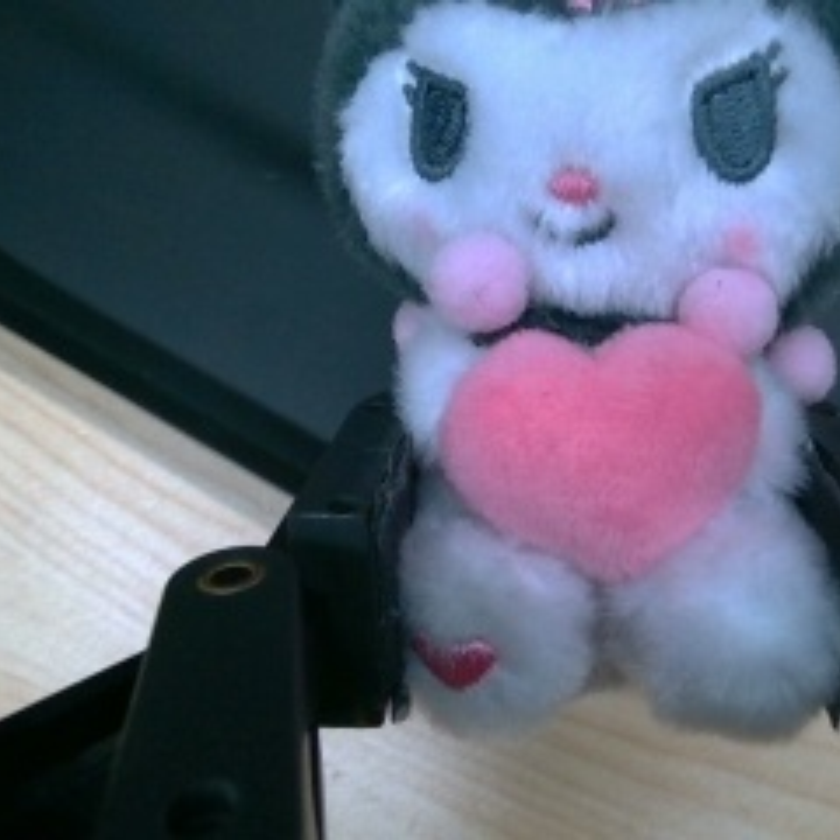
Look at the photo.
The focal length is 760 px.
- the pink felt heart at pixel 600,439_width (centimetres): 2.5
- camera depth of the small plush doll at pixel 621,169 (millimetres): 69
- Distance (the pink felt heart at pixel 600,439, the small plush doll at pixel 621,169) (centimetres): 2.5
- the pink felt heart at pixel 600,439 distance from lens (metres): 0.063
